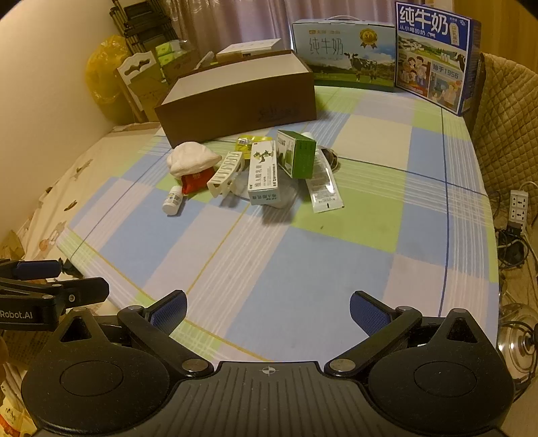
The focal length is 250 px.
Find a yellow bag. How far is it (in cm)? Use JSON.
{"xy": [111, 53], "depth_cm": 108.5}
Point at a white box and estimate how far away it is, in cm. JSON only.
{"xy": [262, 172], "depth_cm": 33.6}
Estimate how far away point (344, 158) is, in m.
0.421
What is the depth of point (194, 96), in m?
0.444
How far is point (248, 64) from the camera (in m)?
0.596
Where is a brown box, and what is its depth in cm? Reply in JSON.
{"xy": [266, 90], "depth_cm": 44.9}
